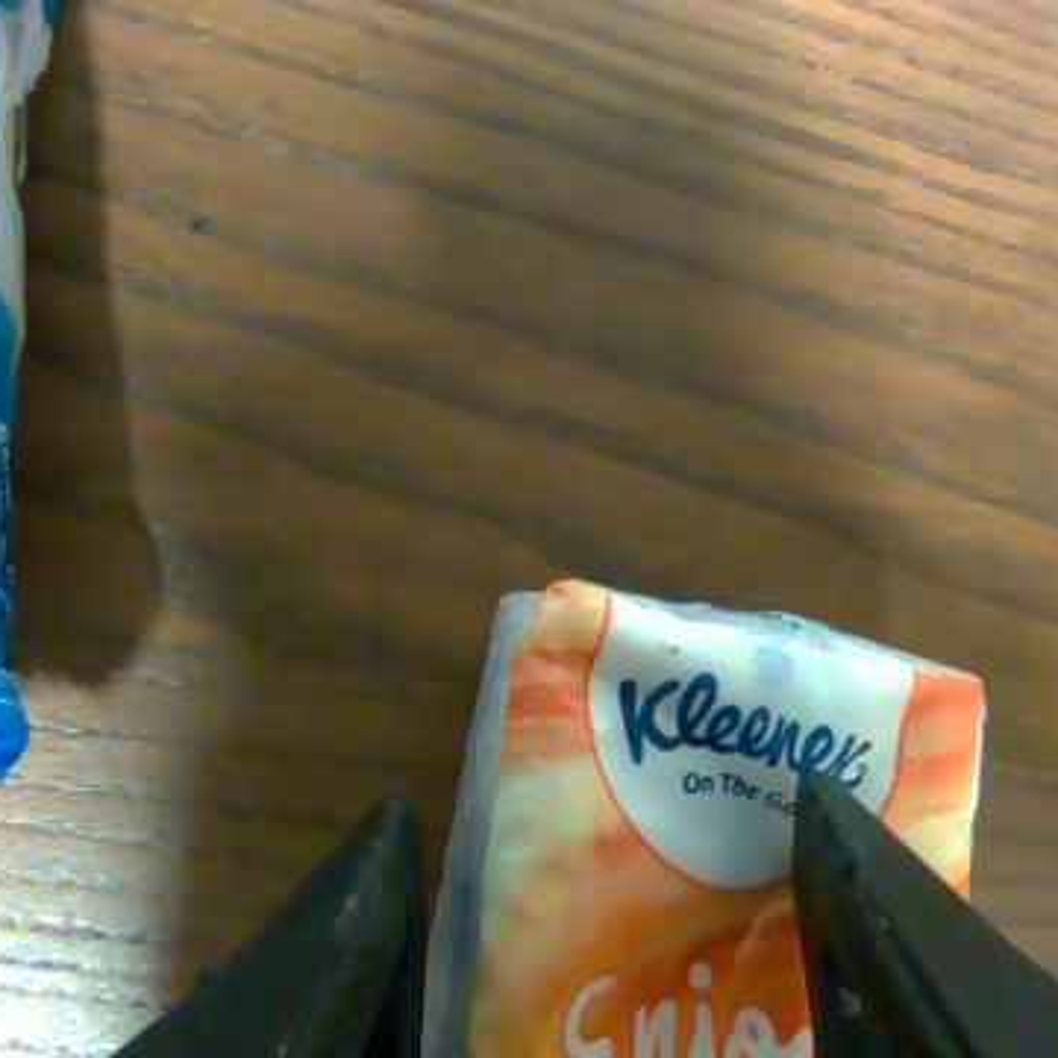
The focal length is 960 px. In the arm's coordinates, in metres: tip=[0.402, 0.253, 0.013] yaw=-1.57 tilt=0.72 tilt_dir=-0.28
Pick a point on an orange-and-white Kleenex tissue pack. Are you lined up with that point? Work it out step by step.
Orange-and-white Kleenex tissue pack: at (727, 765)
Spot straight below the gripper: (583, 875)
Error right in the picture ≈ 0.013 m
Error up in the picture ≈ 0.010 m
Picture right, in the arm's axes = (cos(yaw), sin(yaw)) = (cos(-1.57), sin(-1.57)) = (0.001, -1.000)
Picture up, in the arm's axes = (-sin(yaw), cos(yaw)) = (1.000, 0.001)
Move = error right * picture right + error up * picture up = 0.013 * (0.001, -1.000) + 0.010 * (1.000, 0.001) = (0.010, -0.013) m
New position = tip + move = (0.402, 0.253) + (0.010, -0.013) = (0.412, 0.240) m
Length of the move = sqrt(0.010^2 + (-0.013)^2) = 0.016 m
Lined up (within 0.02 m)? 0.016 < 0.02, so yes
